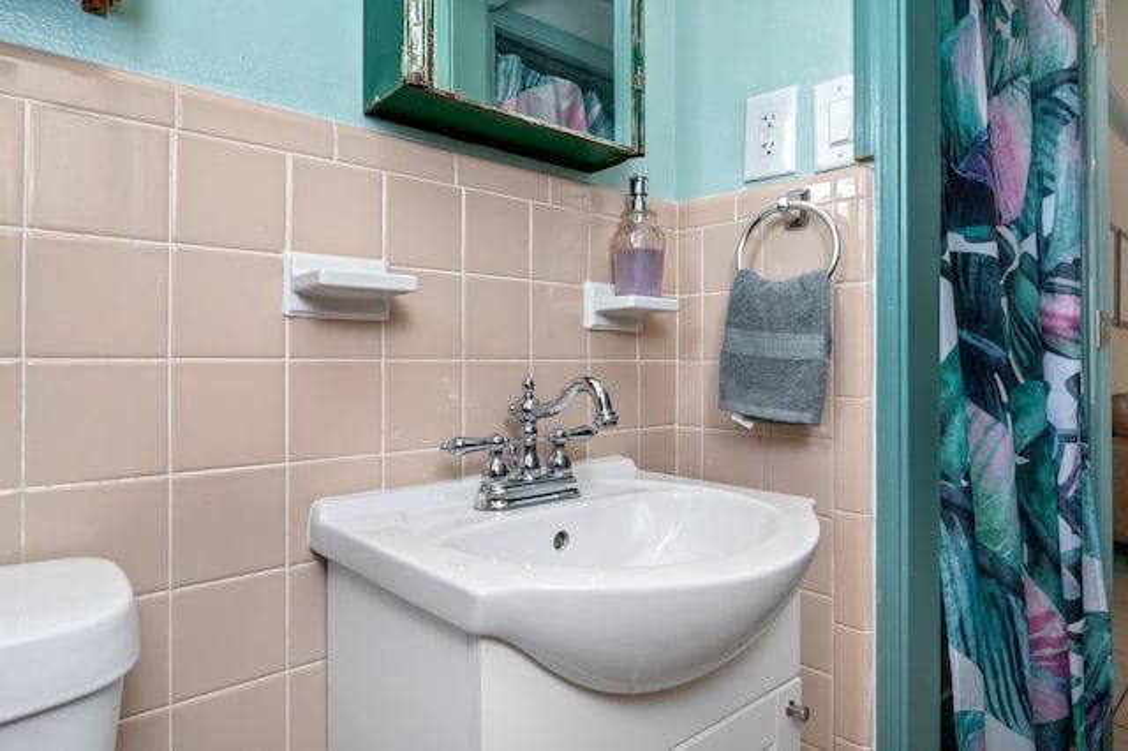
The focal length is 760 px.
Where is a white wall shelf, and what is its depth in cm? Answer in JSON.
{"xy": [341, 286], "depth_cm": 71.7}
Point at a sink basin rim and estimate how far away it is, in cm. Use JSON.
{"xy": [593, 589], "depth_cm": 56.9}
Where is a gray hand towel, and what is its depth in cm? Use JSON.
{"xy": [776, 348], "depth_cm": 92.5}
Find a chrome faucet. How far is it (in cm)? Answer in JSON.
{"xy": [526, 464], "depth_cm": 86.5}
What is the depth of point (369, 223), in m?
0.807
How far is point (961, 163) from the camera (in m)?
1.037
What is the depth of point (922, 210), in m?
0.906
